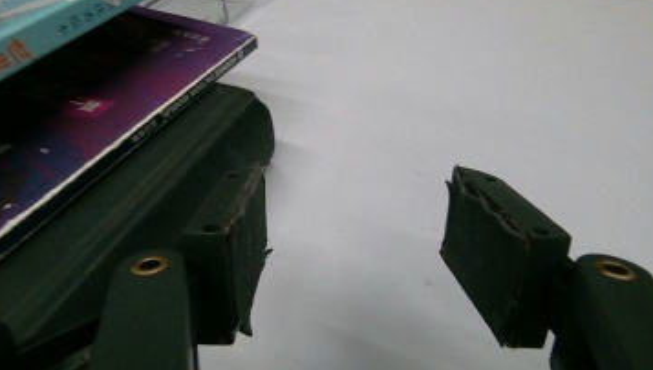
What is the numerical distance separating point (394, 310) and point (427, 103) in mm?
128

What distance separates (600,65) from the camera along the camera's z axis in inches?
9.97

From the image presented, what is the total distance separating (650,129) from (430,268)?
0.507ft

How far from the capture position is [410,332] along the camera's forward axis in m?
0.13

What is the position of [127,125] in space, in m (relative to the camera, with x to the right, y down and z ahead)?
(-0.071, -0.021, 0.140)

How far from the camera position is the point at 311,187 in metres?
0.18

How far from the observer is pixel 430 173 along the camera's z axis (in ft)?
0.61

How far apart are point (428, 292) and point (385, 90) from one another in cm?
13.1

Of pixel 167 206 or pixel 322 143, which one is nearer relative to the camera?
pixel 167 206

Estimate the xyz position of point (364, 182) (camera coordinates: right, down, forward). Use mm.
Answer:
(18, -1, 183)

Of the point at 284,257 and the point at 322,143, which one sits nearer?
the point at 284,257

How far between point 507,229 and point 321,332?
3.18 inches

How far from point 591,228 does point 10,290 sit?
0.20 meters

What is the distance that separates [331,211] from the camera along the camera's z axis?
17.1cm

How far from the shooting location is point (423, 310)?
0.14 m

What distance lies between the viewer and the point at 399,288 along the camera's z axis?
0.15m

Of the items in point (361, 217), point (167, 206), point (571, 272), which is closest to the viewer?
point (571, 272)

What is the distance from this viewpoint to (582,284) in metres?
0.07

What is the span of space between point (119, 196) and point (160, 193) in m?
0.01

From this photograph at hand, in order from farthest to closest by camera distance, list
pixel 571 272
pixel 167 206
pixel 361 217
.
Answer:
pixel 361 217
pixel 167 206
pixel 571 272

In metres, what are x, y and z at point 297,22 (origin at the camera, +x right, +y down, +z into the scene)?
(-0.022, -0.123, 0.301)

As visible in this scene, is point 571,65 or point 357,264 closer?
point 357,264

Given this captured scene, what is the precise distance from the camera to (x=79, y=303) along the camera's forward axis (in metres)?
0.11
